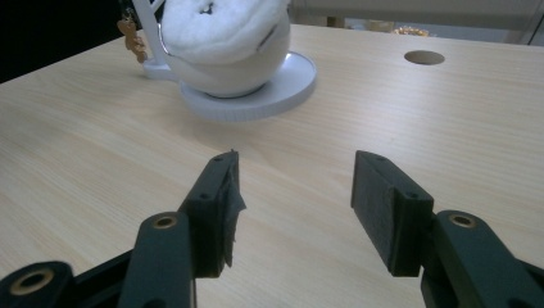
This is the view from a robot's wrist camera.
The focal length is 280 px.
Is it point 341,102 or point 332,253 that's farther from the camera? Use a full sentence. Of the pair point 341,102 and point 332,253, the one farther out is point 341,102.
Check which of point 257,211 and point 231,145 is farther from the camera. Use a full sentence. Comparing point 257,211 with point 231,145, the object at greater depth is point 231,145.
Is the camera more than 40 centimeters away from point 143,205? no
Estimate the distance between the camera and point 467,63. Use a full sentence. The camera's distance to point 467,63 comes out to 34.8 centimeters.
How far into the scene is point 153,121, counting from the camera? Use a full sentence. The camera sees point 153,121 at a depth of 30.8 centimeters.
What's the distance between point 143,205 and point 341,102? Use a full sentence. As the crow flies, point 143,205 to point 341,102 is 22.0 centimeters.
